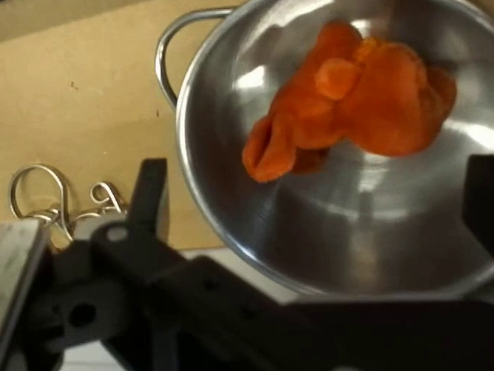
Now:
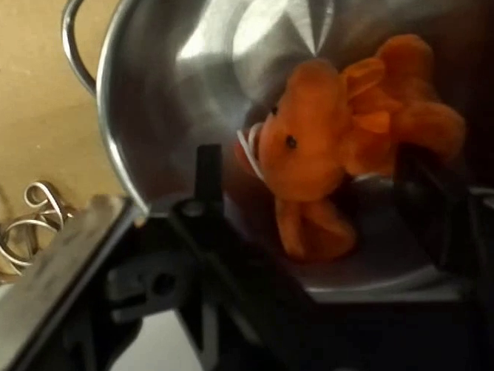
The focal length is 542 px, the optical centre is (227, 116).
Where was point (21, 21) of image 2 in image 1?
[97, 50]
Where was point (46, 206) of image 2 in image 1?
[108, 203]
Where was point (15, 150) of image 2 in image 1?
[86, 154]
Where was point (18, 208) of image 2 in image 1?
[84, 202]
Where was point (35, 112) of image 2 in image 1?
[103, 124]
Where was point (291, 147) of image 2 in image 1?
moved
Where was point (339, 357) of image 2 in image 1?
on the gripper
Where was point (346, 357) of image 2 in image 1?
on the gripper
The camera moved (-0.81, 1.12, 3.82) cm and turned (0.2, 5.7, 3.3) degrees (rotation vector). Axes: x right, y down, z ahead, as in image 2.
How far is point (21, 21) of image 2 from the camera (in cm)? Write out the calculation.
Match in image 1: (97, 50)
Lens distortion: small
Corrected for the turn = (97, 50) rotated by (-0.2, -5.7, -3.3) degrees = (35, 59)
Parallax in y = 59 - 21 = 38 px
Pixels from centre = 59 - 116 = -57 px
Depth = (focal length × move down - pixels from centre × move ahead) / parallax = (542 × 1.12 - (-57) × 3.82) / 38 = (607.04 - (-217.74)) / 38 = 824.78 / 38 = 21.7 cm
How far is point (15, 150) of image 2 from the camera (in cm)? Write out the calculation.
Match in image 1: (86, 154)
Lens distortion: small
Corrected for the turn = (86, 154) rotated by (-0.2, -5.7, -3.3) degrees = (29, 167)
Parallax in y = 167 - 150 = 17 px
Pixels from centre = 167 - 116 = 51 px
Depth = (focal length × move down - pixels from centre × move ahead) / parallax = (542 × 1.12 - 51 × 3.82) / 17 = (607.04 - 194.82) / 17 = 412.22 / 17 = 24.2 cm
